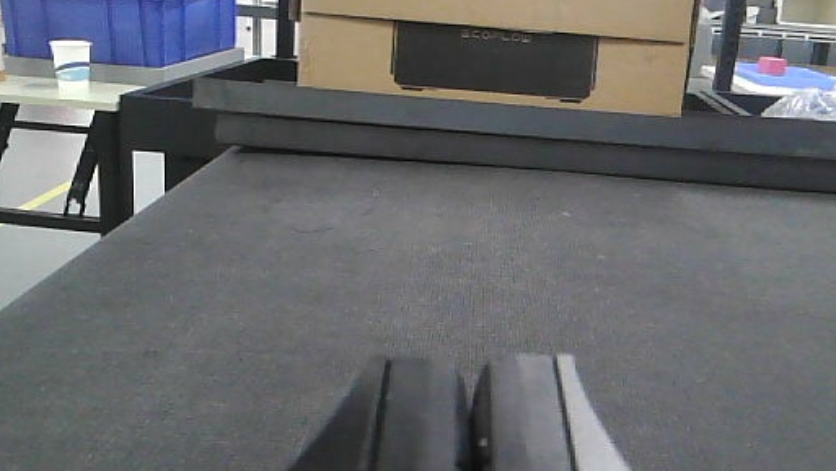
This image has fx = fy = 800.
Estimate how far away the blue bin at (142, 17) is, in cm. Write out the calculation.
True size ≈ 46.0 cm
Edges: (0, 10), (235, 23)
Size in pixels = sqrt((235 - 0)^2 + (23 - 10)^2) = 235 px
Distance from the camera = focal length * true size / size in pixels = 800 * 46.0 / 235 = 156.6 cm
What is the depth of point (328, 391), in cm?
45.3
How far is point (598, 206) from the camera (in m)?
0.838
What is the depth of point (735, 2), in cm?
181.7
